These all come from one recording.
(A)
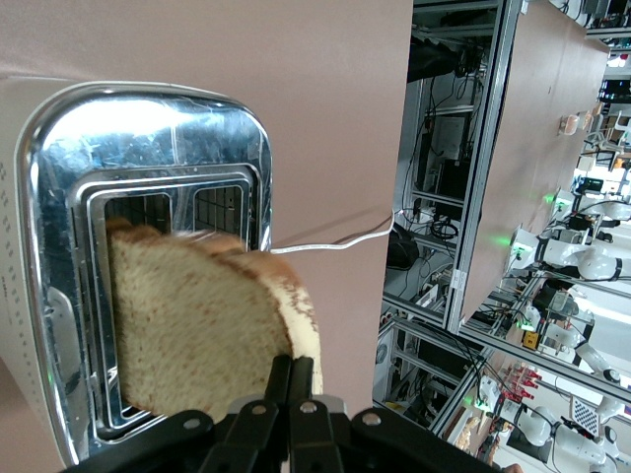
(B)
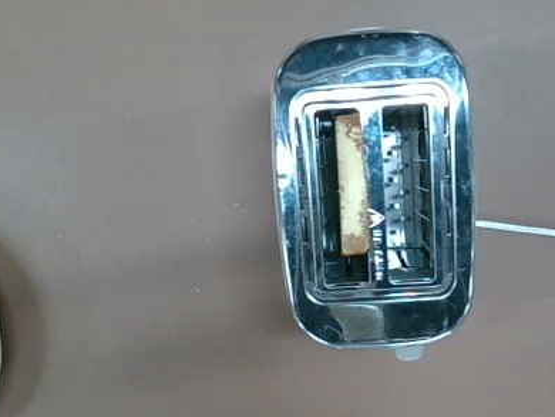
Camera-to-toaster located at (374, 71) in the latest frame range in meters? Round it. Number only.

0.41

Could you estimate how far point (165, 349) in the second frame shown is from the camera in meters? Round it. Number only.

0.65

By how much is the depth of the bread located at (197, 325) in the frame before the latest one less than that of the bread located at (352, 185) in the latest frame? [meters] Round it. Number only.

0.24

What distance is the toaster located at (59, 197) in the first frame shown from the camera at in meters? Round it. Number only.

0.17

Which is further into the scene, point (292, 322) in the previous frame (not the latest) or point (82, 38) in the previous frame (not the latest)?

point (82, 38) in the previous frame (not the latest)

